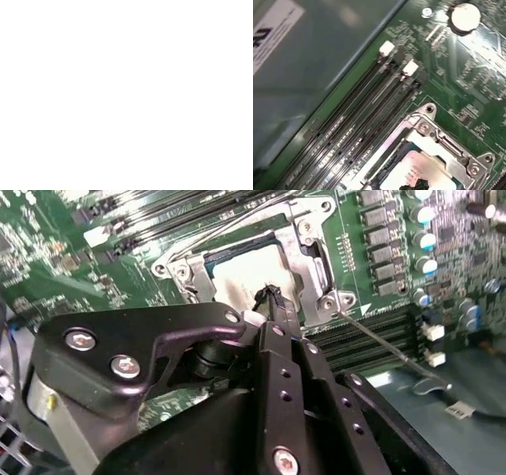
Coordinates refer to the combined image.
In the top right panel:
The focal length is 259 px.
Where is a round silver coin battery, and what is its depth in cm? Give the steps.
Location: (465, 15)
Edge pixels: (452, 25), (478, 10)
Apparent size = √((478 − 452)² + (25 − 10)²) = 30 px
Real size ≈ 2.1 cm
Depth = focal length × real size / apparent size = 259 × 2.1 / 30 = 18.1 cm
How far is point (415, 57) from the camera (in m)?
0.188
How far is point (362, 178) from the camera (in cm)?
18.7
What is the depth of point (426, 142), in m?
0.182
